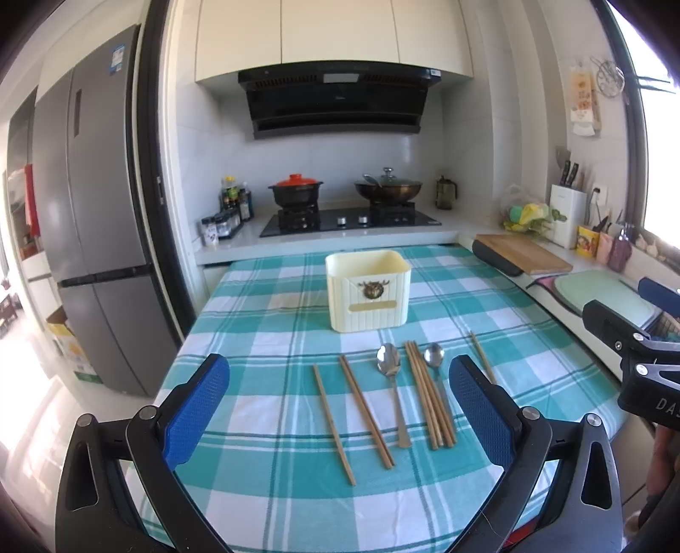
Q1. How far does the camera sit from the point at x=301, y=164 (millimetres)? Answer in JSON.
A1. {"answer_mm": 1313}

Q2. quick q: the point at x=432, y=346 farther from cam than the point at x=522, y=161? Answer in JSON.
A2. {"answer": false}

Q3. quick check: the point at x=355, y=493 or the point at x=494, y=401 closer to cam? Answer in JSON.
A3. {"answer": "point at x=494, y=401"}

